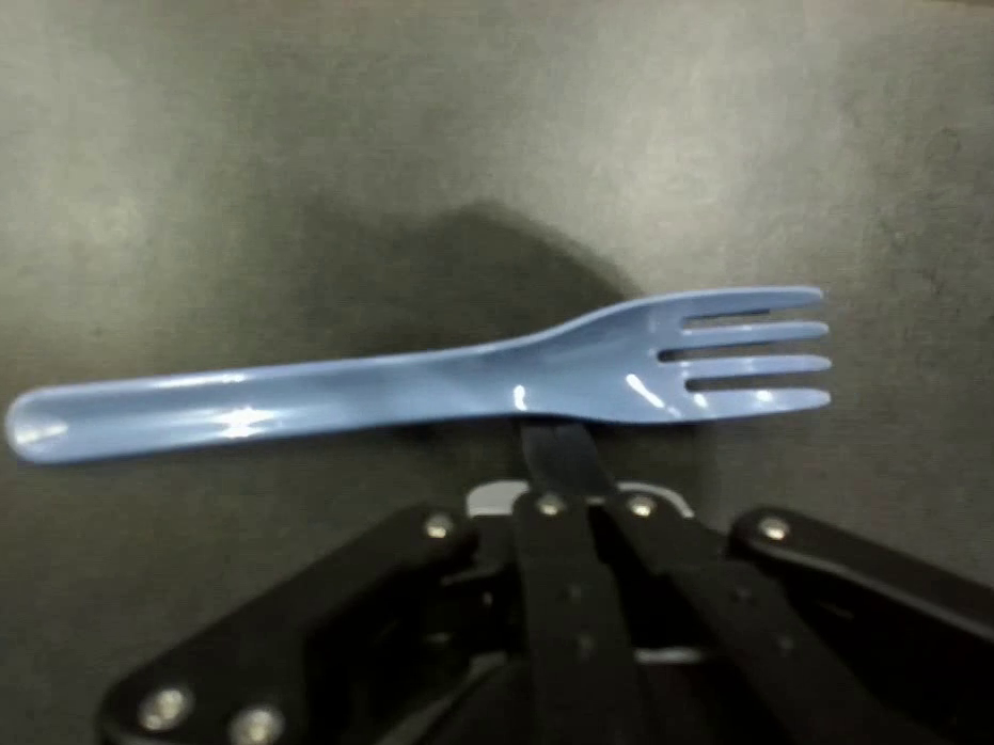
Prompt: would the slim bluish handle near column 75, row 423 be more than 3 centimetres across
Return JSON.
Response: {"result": false}

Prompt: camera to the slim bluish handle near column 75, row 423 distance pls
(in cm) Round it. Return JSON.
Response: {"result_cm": 18}

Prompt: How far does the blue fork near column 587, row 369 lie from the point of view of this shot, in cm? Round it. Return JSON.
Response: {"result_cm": 17}

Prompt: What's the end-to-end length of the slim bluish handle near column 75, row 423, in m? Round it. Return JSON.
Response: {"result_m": 0.12}

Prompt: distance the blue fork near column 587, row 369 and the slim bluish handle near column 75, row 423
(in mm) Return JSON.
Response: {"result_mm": 117}

